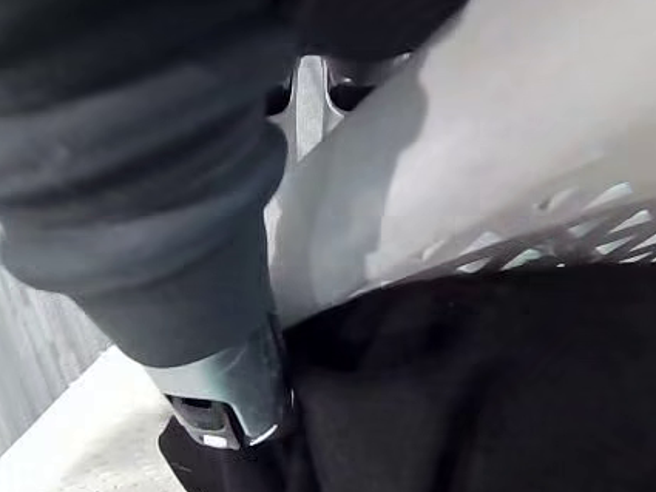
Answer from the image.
Query: Where along the depth axis is the point at column 263, row 298, counting from the camera?
Result: Approx. 0.074 m.
Query: Say the depth of the point at column 422, row 426.
Result: Approx. 0.079 m.
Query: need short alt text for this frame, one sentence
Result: Close-up of a dark ribbed object in front of black material and a pale surface with a lattice of openings.
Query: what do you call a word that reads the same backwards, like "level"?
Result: a palindrome
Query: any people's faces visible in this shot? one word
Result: No
Query: What's the camera's distance to the black cloth located at column 530, row 460?
Result: Approx. 0.079 m.
Query: which one closer to camera, the point at column 10, row 367 or the point at column 471, row 130?
Result: The point at column 471, row 130.
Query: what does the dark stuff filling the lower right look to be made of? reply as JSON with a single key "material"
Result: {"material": "fabric"}
